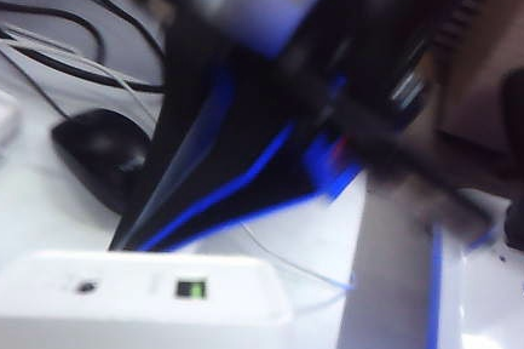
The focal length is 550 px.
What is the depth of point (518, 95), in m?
1.218
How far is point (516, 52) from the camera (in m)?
1.410
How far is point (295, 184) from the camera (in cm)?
21.2
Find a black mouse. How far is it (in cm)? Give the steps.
Pixel: (102, 147)
Edges: (78, 179), (134, 123)
Size in the image = √((134 − 78)² + (179 − 123)²) = 79 px
Actual size ≈ 6.2 cm
Distance = focal length × actual size ÷ size in the image = 550 × 6.2 ÷ 79 = 43.2 cm
